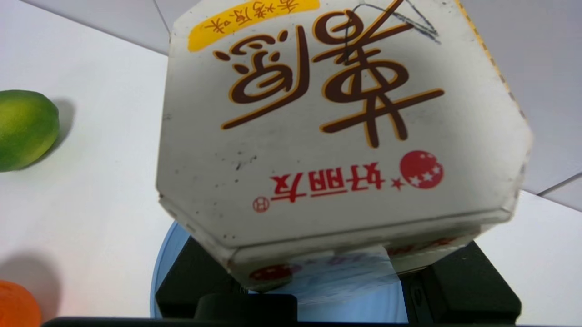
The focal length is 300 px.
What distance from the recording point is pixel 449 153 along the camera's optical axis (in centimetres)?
5.0

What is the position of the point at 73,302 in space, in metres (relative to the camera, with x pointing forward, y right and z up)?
(0.239, -0.180, -0.112)

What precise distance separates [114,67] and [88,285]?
0.845ft

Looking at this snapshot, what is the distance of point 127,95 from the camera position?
1.124 feet

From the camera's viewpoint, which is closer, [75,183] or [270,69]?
[270,69]

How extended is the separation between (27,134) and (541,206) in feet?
1.58

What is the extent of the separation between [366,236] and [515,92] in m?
0.20

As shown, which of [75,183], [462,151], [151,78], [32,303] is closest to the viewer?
[462,151]

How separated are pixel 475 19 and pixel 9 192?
41.5 cm

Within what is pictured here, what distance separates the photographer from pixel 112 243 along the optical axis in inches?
10.28

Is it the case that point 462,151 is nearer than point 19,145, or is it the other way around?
point 462,151

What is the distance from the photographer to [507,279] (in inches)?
9.49

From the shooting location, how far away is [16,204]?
0.922 ft

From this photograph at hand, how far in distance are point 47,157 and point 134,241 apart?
0.474 feet

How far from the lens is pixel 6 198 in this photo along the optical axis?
0.932ft

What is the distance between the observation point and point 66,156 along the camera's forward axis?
305mm

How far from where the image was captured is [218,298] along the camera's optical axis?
0.227 ft

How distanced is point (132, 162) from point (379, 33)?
30.1cm

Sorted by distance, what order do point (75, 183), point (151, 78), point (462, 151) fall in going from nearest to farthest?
point (462, 151), point (75, 183), point (151, 78)

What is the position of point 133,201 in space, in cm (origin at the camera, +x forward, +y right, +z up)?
(28.0, -15.2, -3.4)

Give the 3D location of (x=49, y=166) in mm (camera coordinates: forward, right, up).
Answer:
(300, -250, -1)

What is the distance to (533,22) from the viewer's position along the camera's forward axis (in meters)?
0.15

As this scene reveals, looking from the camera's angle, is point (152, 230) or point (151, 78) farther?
point (151, 78)
